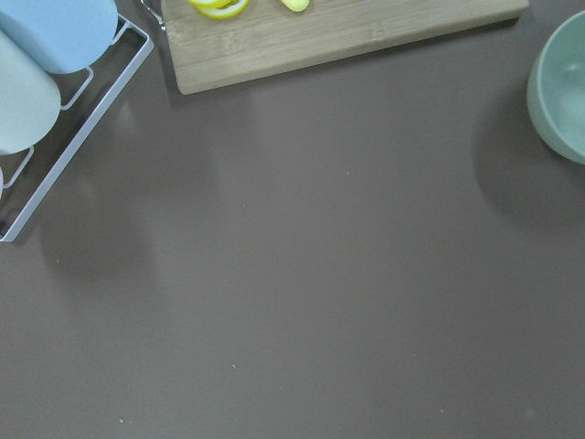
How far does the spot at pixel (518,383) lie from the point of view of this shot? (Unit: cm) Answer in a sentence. The depth at the spot at pixel (518,383) is 37.4 cm.
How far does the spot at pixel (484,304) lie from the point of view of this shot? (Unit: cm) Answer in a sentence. The depth at the spot at pixel (484,304) is 38.0 cm.
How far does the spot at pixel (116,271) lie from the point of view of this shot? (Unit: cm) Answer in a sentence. The depth at the spot at pixel (116,271) is 38.3 cm.
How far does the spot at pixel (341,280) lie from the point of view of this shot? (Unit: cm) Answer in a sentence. The depth at the spot at pixel (341,280) is 38.2 cm.
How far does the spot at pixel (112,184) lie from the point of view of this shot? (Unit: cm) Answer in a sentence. The depth at the spot at pixel (112,184) is 38.9 cm.
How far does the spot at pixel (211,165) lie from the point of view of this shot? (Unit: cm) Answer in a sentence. The depth at the spot at pixel (211,165) is 39.0 cm.
